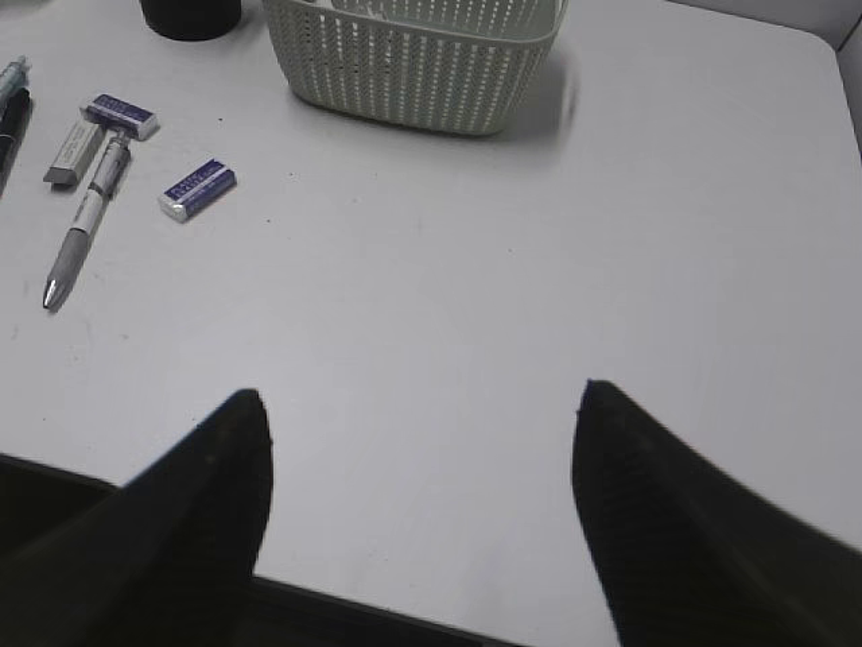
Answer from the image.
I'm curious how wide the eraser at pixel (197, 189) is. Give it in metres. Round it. about 0.02 metres
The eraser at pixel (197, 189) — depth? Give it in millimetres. about 428 millimetres
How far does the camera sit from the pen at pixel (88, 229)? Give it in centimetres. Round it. about 41 centimetres
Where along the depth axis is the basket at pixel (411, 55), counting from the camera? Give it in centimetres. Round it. about 43 centimetres
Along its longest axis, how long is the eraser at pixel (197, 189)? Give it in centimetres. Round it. about 5 centimetres
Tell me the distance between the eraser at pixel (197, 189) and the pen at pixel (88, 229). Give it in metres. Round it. about 0.07 metres
